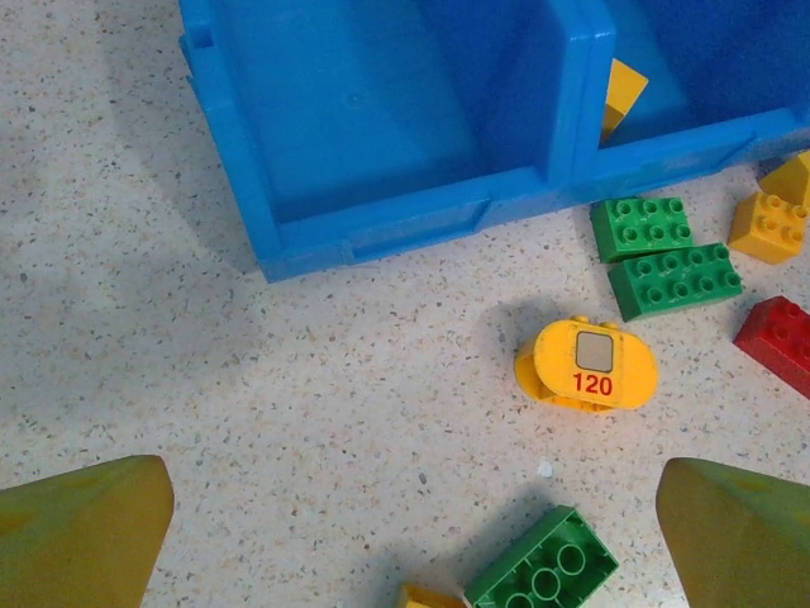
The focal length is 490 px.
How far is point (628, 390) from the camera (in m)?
0.237
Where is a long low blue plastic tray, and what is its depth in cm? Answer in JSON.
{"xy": [381, 127], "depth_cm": 30.0}
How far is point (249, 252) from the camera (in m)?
0.273
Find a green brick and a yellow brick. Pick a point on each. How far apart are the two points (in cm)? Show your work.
Green brick: at (690, 278), depth ≈ 27.3 cm
Yellow brick: at (768, 224), depth ≈ 28.6 cm
Offset in the image plane ≈ 6.3 cm
Depth offset = 28.6 - 27.3 = 1.3 cm
Total distance = √(offset in the image plane² + depth offset²) = √(6.3² + 1.3²) = 6.4 cm
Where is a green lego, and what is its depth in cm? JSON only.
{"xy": [558, 563], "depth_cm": 22.1}
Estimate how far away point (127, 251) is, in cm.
26.6
